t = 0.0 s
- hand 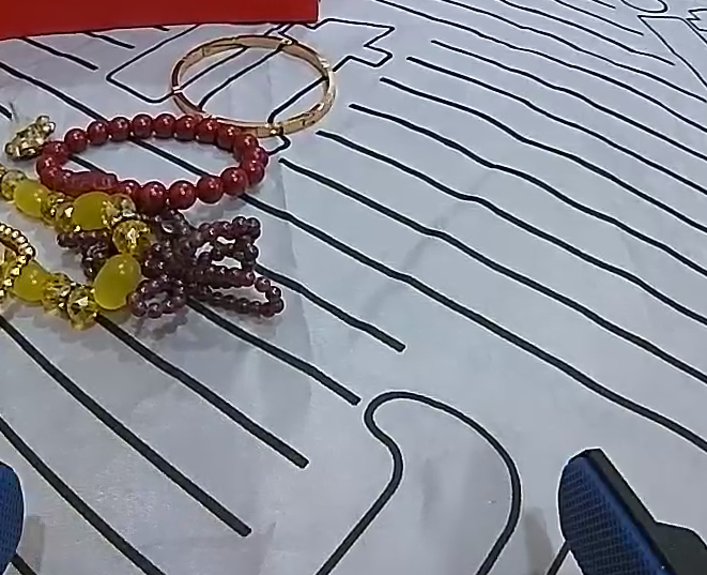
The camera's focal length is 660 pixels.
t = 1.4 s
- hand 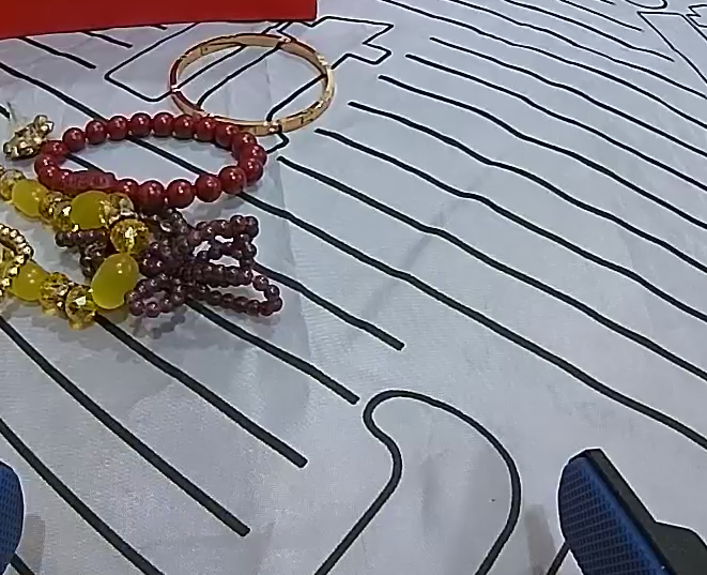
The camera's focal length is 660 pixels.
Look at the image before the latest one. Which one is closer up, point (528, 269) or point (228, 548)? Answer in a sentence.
It looks like point (228, 548) is nearer.
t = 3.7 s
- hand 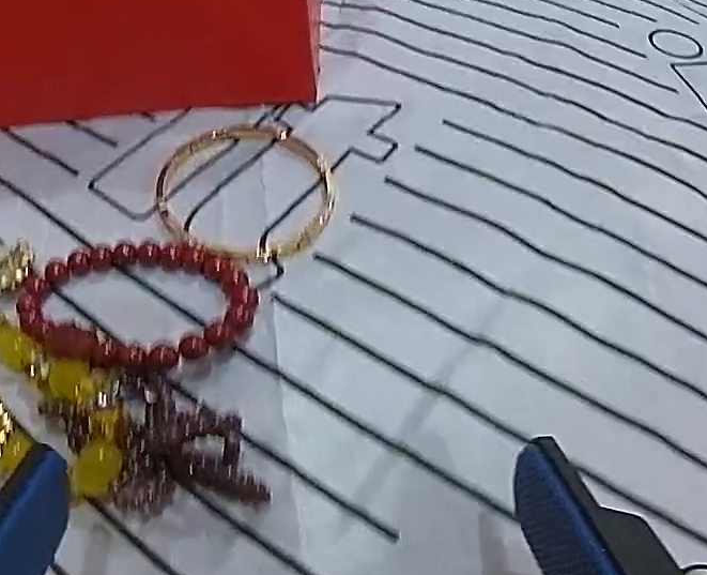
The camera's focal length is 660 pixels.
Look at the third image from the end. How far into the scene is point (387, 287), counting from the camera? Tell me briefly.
Around 16.7 centimeters.
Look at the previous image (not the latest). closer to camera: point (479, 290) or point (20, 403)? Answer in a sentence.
Point (20, 403) is closest.
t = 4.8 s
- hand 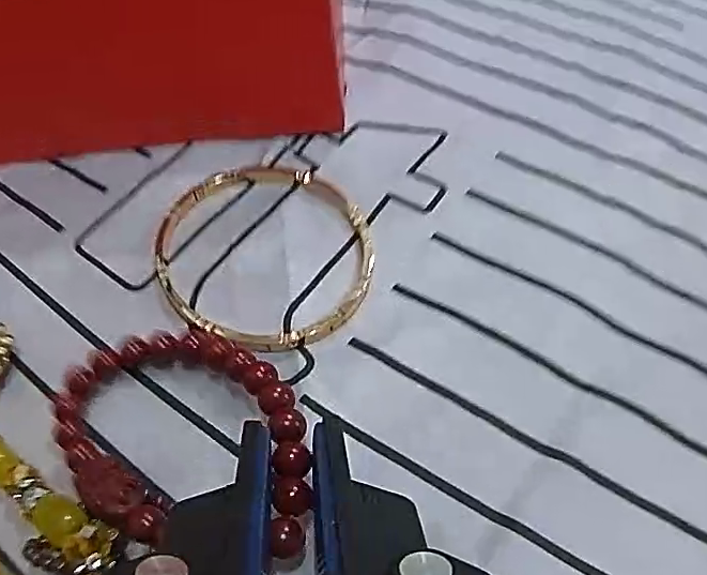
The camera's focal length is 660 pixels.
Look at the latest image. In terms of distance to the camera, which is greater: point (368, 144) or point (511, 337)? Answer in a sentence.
Point (368, 144) is deeper.
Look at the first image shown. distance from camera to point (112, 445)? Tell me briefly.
Roughly 13.4 centimeters.
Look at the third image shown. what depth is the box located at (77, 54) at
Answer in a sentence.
It's 21.5 centimeters away.
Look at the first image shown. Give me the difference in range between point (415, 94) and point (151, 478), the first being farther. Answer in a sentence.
That's about 9.3 centimeters.
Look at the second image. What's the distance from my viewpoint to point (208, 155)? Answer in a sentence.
I'd say 19.9 centimeters.
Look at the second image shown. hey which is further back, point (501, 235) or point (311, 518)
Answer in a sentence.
My answer is point (501, 235).
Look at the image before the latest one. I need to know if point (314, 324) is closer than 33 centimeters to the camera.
yes
